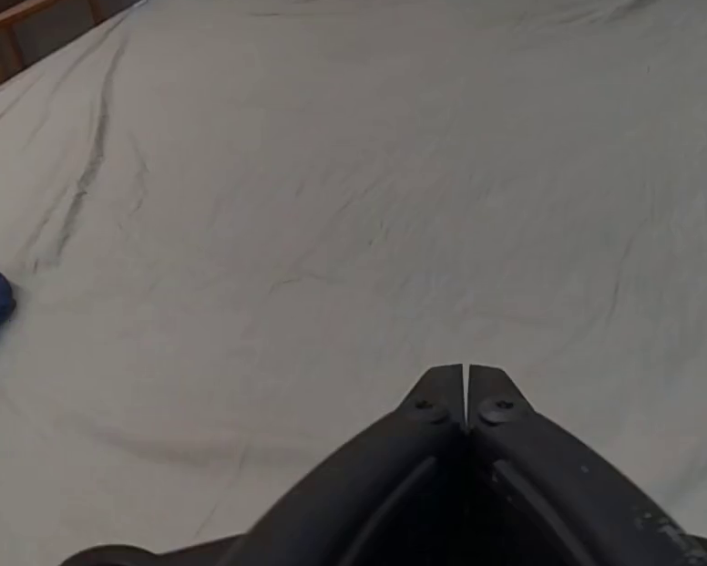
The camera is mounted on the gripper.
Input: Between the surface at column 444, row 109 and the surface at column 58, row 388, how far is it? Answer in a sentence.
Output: The 3D distance between the surface at column 58, row 388 and the surface at column 444, row 109 comes to 451 mm.
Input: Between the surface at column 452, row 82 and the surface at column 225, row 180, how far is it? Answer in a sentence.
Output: The 3D distance between the surface at column 225, row 180 and the surface at column 452, row 82 comes to 284 mm.
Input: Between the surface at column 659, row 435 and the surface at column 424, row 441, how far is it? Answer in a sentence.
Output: The 3D distance between the surface at column 424, row 441 and the surface at column 659, row 435 comes to 231 mm.
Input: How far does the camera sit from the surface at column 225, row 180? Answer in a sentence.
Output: The surface at column 225, row 180 appears at a camera distance of 510 mm.
